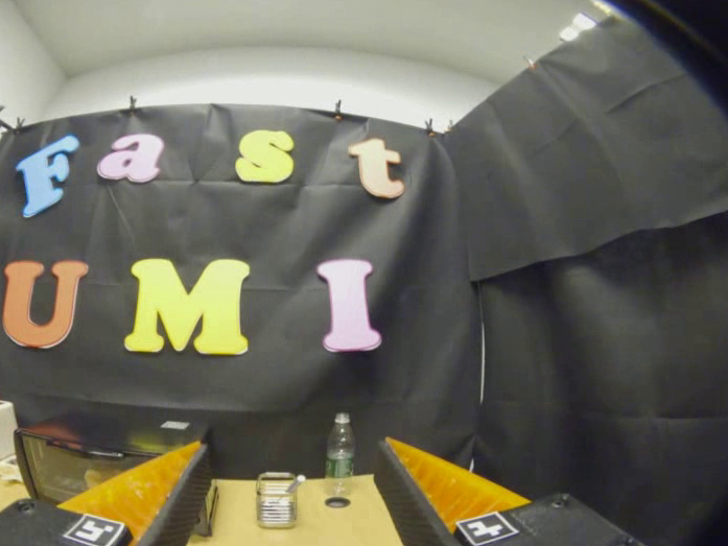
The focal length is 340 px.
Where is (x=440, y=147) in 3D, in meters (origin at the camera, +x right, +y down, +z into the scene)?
(0.349, -0.608, 1.327)

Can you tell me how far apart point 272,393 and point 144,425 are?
381 mm

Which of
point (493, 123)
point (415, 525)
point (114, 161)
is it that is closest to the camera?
point (415, 525)

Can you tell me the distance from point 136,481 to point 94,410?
2.972 ft

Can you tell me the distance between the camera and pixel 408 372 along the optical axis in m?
0.985

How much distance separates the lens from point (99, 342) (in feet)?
2.280

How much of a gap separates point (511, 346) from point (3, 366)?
62.25 inches

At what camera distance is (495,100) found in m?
1.060

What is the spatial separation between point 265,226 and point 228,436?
71.8 cm

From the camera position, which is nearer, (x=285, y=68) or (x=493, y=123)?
(x=493, y=123)

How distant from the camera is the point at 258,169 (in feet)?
3.425

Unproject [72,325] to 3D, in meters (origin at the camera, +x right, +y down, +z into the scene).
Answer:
(-0.817, 0.141, 0.674)

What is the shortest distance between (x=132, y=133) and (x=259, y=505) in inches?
53.82

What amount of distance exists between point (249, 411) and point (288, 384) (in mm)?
141

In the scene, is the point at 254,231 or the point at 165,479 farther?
the point at 254,231

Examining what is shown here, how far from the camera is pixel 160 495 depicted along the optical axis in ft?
0.247

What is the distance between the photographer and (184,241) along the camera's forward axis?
88.7cm

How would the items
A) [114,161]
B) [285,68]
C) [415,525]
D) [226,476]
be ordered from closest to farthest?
[415,525]
[226,476]
[114,161]
[285,68]

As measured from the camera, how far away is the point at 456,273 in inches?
44.11

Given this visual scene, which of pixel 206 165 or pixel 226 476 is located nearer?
pixel 226 476

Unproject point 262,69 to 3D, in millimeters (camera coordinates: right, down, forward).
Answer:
(-423, -1215, 1372)

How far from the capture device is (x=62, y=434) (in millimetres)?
319

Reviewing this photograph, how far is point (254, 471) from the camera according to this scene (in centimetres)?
73.5
